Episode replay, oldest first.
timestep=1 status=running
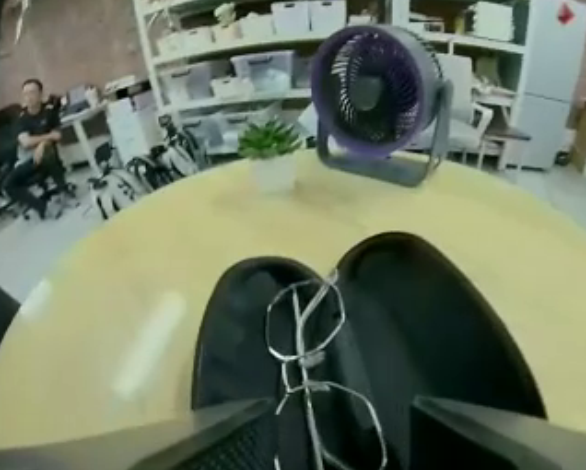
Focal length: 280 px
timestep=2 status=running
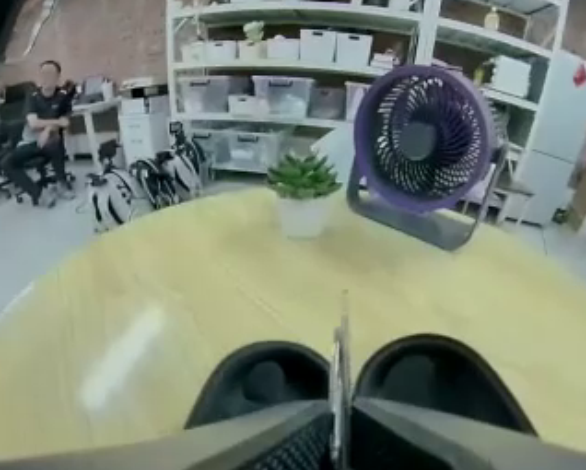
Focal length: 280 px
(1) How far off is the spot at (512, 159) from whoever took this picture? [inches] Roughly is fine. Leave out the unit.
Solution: 69
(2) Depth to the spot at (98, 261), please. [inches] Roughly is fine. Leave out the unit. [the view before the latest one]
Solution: 11
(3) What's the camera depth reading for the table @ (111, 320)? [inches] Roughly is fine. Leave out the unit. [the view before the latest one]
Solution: 8
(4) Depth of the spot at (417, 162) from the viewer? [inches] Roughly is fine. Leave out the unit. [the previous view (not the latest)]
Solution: 13
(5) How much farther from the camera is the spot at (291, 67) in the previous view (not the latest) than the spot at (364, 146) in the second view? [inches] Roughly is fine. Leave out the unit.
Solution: 64
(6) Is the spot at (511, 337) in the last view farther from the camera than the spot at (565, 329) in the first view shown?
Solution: yes
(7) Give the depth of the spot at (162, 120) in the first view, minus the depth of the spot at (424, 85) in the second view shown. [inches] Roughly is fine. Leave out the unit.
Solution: 76
